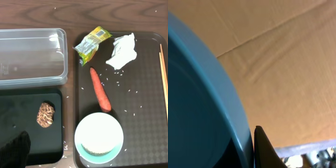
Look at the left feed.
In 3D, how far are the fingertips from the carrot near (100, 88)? ~33.1 centimetres.
